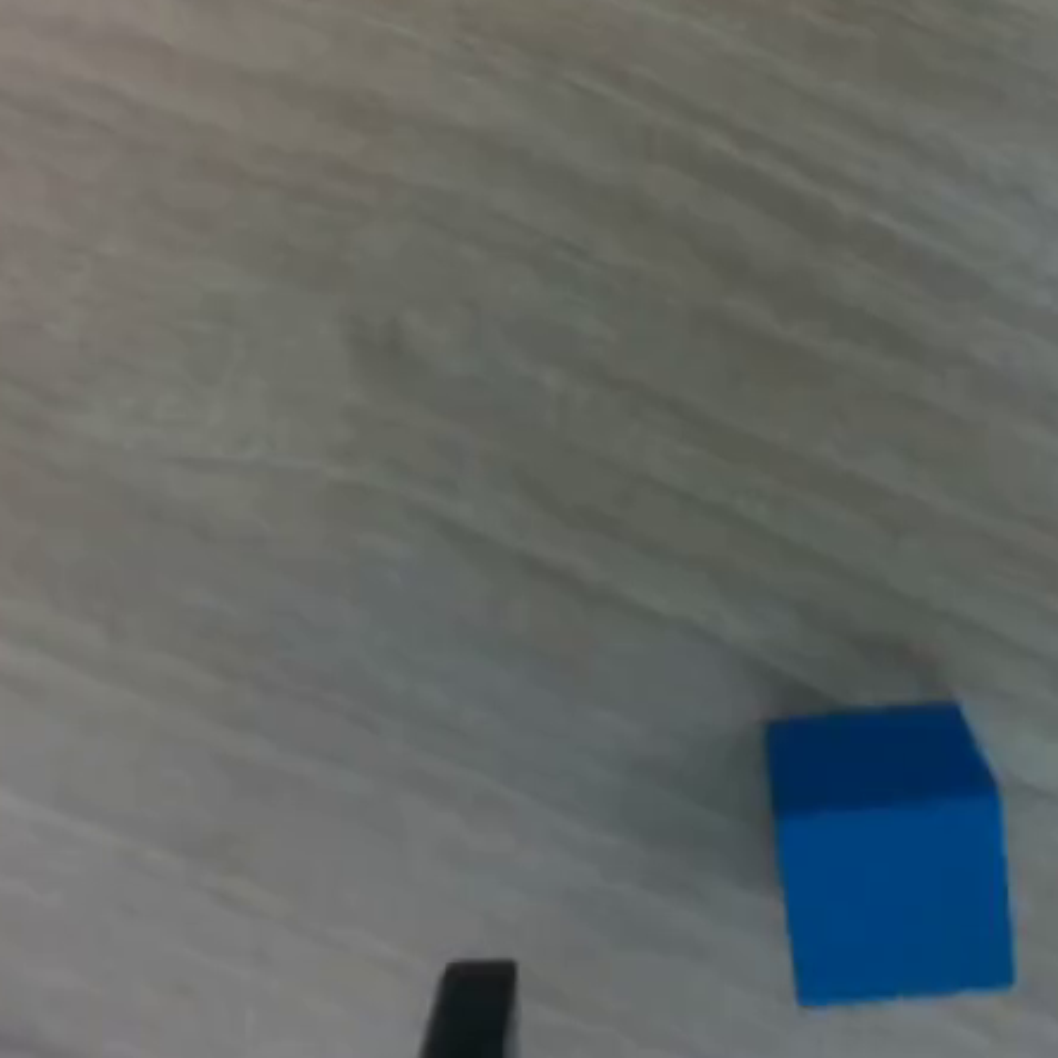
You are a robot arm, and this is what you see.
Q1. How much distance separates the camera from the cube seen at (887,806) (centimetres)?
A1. 17 cm

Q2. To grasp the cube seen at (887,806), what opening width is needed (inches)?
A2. 1 in

